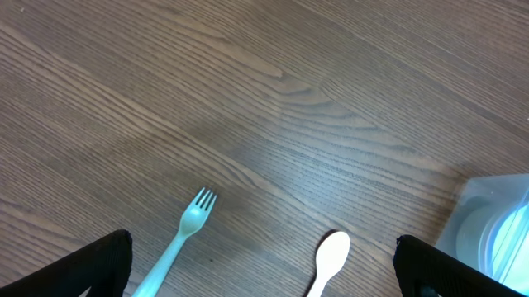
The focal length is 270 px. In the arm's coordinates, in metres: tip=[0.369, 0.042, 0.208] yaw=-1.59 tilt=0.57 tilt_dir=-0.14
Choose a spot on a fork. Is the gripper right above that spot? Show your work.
Fork: pixel (197, 211)
Going straight down, the gripper lands at: (249, 199)
Gap right in the image ≈ -0.059 m
Gap up in the image ≈ -0.013 m
Image right, in the arm's axes = (cos(yaw), sin(yaw)) = (cos(-1.59), sin(-1.59)) = (-0.019, -1.000)
Image up, in the arm's axes = (-sin(yaw), cos(yaw)) = (1.000, -0.019)
Move = gap right × image right + gap up × image up = -0.059 × (-0.019, -1.000) + (-0.013) × (1.000, -0.019) = (-0.012, 0.059) m
Target = tip + move = (0.369, 0.042) + (-0.012, 0.059) = (0.357, 0.101) m
Length of the move = √((-0.012)² + 0.059²) = 0.060 m
Lined up (within 0.02 m)? 0.060 ≥ 0.02, so no
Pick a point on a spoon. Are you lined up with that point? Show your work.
Spoon: pixel (333, 250)
Going straight down, the gripper lands at: (249, 199)
Gap right in the image ≈ 0.096 m
Gap up in the image ≈ -0.057 m
Image right, in the arm's axes = (cos(yaw), sin(yaw)) = (cos(-1.59), sin(-1.59)) = (-0.019, -1.000)
Image up, in the arm's axes = (-sin(yaw), cos(yaw)) = (1.000, -0.019)
Move = gap right × image right + gap up × image up = 0.096 × (-0.019, -1.000) + (-0.057) × (1.000, -0.019) = (-0.059, -0.095) m
Target = tip + move = (0.369, 0.042) + (-0.059, -0.095) = (0.310, -0.053) m
Length of the move = √((-0.059)² + (-0.095)²) = 0.112 m
Lined up (within 0.02 m)? 0.112 ≥ 0.02, so no
